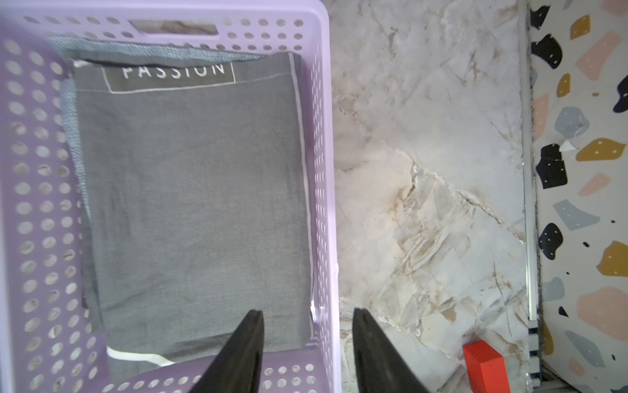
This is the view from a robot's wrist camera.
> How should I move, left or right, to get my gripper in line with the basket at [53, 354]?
left
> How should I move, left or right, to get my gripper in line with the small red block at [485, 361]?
right
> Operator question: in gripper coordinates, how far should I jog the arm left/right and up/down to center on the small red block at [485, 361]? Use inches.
right by 8.0 inches, down by 7.3 inches
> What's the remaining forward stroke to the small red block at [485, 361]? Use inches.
3.5 inches
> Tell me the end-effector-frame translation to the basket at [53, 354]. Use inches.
left by 8.0 inches, down by 3.7 inches, forward by 1.6 inches
